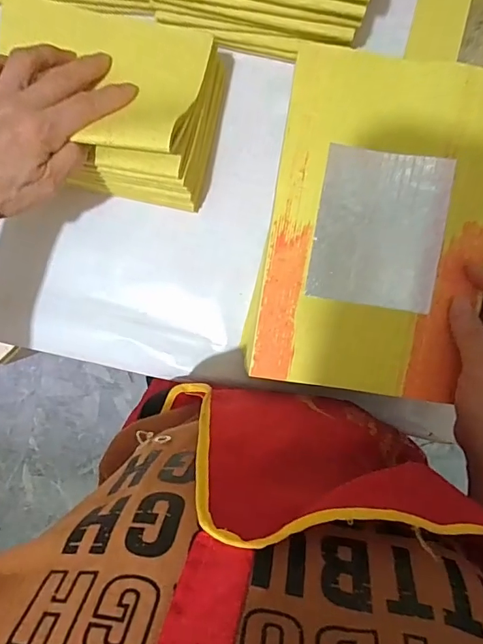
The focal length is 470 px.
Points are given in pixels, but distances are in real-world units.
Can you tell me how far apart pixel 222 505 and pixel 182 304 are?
0.907 feet

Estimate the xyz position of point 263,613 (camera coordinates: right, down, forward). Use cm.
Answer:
(0.8, 10.9, 16.4)

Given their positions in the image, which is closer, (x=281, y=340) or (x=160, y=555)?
(x=160, y=555)

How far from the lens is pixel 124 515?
195mm

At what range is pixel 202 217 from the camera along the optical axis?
1.443 ft

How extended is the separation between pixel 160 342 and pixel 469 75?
31.8 centimetres

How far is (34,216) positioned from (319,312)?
279 mm

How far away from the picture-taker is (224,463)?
0.23 m

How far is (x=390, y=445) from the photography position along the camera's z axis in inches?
13.66

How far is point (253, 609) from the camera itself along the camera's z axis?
16.4 centimetres

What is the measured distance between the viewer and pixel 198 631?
0.494 feet

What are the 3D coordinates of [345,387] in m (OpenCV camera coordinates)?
(0.075, 0.048, 0.334)

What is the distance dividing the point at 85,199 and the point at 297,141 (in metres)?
0.21

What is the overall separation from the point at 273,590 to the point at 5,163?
0.992 ft

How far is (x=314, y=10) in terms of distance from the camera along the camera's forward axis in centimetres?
36.7

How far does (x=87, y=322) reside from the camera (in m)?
0.45

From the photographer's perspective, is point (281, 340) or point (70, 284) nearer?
point (281, 340)

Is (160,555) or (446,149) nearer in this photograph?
(160,555)

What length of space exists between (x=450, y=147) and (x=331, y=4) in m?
0.14

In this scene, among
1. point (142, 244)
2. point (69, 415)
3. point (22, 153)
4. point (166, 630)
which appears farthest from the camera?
point (69, 415)

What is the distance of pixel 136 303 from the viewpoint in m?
0.45

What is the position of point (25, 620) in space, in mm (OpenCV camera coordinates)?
(-79, 109, 159)

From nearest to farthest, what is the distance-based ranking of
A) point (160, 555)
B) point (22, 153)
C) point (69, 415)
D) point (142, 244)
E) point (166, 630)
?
point (166, 630) < point (160, 555) < point (22, 153) < point (142, 244) < point (69, 415)
